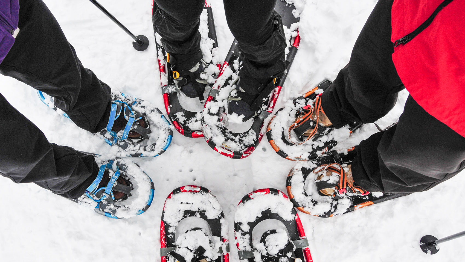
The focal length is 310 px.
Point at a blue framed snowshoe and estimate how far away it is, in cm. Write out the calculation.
Pixel: (133, 123)
Opposite edges: (37, 92), (171, 140)
Size in the image = √((171 - 37)² + (140 - 92)²) = 142 px
Real size ≈ 50.4 cm
Depth = focal length × real size / size in the image = 310 × 50.4 / 142 = 110.0 cm
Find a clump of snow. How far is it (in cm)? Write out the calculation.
Pixel: (274, 243)
Opposite edges: (260, 252), (287, 234)
Size in the image = √((287 - 260)² + (252 - 234)²) = 32 px
Real size ≈ 10.5 cm
Depth = focal length × real size / size in the image = 310 × 10.5 / 32 = 101.7 cm
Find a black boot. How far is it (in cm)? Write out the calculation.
Pixel: (189, 74)
Opposite edges: (181, 54), (201, 101)
Size in the image = √((201 - 181)² + (101 - 54)²) = 51 px
Real size ≈ 17.2 cm
Depth = focal length × real size / size in the image = 310 × 17.2 / 51 = 104.5 cm
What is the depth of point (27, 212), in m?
1.132
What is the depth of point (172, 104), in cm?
110.3
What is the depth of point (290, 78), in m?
1.155
